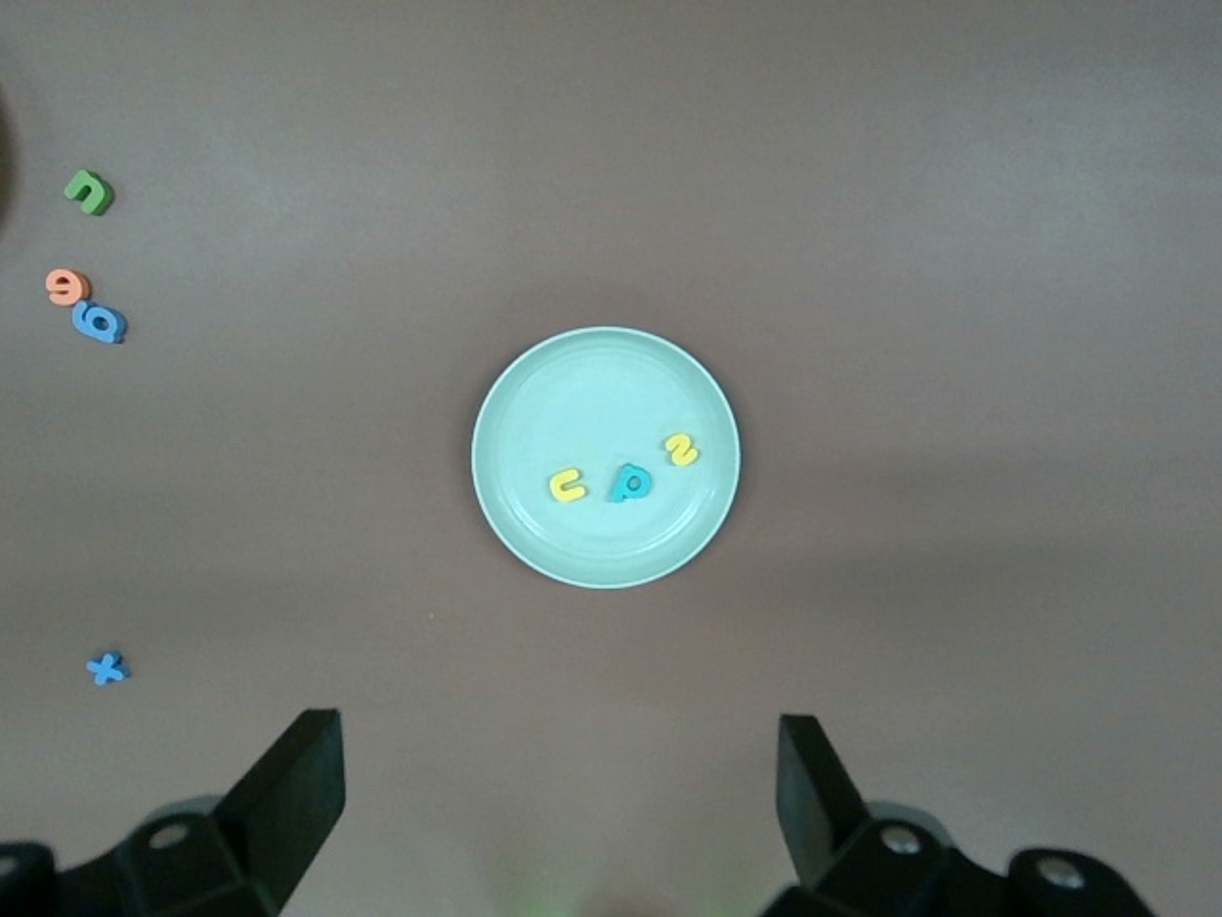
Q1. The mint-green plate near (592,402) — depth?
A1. Around 55.8 cm

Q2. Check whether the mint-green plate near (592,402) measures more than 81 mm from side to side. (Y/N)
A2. Y

